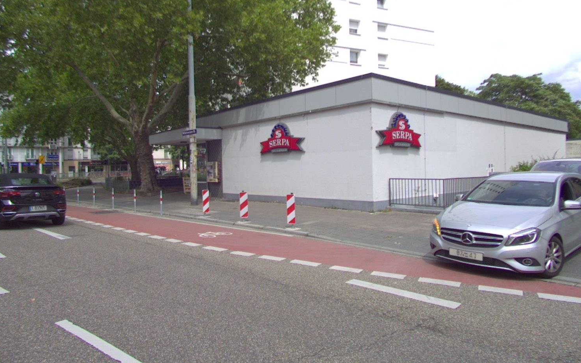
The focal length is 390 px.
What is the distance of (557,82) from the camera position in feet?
200

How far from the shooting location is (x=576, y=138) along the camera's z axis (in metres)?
38.4

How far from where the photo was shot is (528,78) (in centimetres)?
6333

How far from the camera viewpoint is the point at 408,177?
14.3 m

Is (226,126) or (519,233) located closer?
(519,233)

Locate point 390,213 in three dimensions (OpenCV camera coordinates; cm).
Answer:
(305, 94, 1232)

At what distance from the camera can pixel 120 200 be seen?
65.4 ft

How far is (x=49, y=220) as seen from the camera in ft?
36.7

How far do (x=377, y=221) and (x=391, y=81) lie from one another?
5.21 m

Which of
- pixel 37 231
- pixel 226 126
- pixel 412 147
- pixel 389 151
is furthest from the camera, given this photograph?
pixel 226 126

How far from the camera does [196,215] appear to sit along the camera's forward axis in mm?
13090

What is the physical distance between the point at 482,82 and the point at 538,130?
2014 inches

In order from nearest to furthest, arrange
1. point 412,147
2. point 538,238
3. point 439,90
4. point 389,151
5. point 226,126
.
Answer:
point 538,238 → point 389,151 → point 412,147 → point 439,90 → point 226,126

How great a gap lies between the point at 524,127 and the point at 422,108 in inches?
431

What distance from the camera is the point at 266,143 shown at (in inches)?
659

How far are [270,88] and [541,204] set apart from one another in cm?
1862

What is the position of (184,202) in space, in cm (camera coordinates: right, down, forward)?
(-478, 90, 1745)

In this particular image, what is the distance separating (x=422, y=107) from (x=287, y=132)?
17.1 ft

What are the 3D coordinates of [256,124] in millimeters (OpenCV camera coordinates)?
(-1549, -2519, 17446)

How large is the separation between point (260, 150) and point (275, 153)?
1.00 m

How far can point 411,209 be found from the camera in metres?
12.7

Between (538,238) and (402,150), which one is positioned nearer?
(538,238)

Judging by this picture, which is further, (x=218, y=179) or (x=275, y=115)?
(x=218, y=179)
